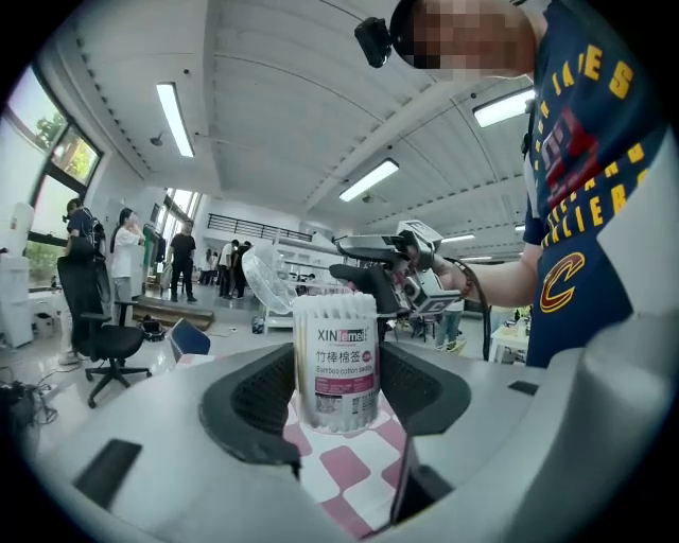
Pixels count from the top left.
Which object, the spot at (272, 127) or the spot at (312, 178), has more distance to the camera?
spot at (312, 178)
Which object, the spot at (410, 160) or the spot at (335, 219), has more distance to the camera?
spot at (335, 219)
Which object, the spot at (279, 167) or the spot at (453, 137), has more distance to the camera?
spot at (279, 167)
How far back from the lens is the spot at (265, 199)? Use m. Roughly is fine. Leave out the unit.
3.4
The spot at (265, 199) from the spot at (279, 167), distance? Use m. Roughly is fine. Leave out the unit.
1.2
